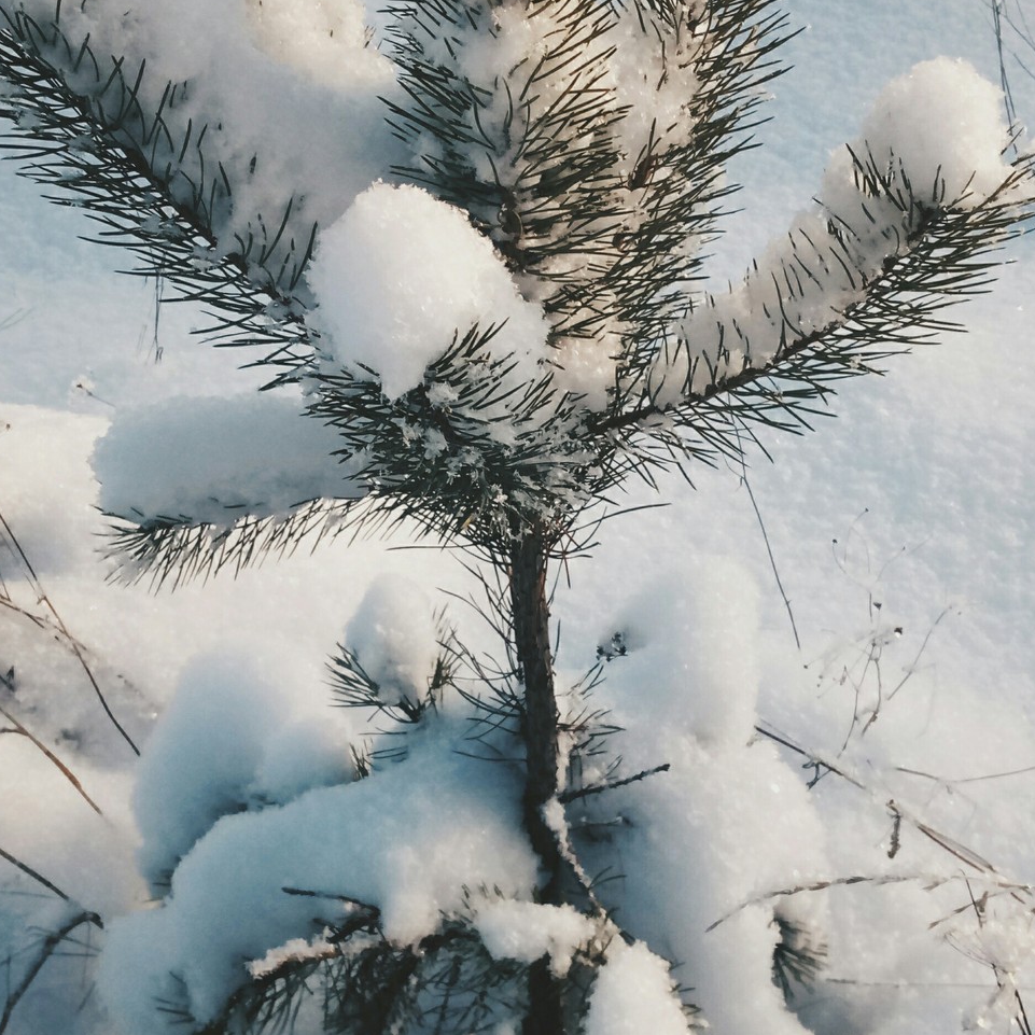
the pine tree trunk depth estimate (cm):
48.9
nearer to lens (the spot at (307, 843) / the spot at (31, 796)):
spot at (307, 843)
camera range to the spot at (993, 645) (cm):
72.5
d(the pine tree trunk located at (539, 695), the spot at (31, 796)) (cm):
26.7
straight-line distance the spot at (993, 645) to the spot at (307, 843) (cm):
39.3
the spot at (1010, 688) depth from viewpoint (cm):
70.3
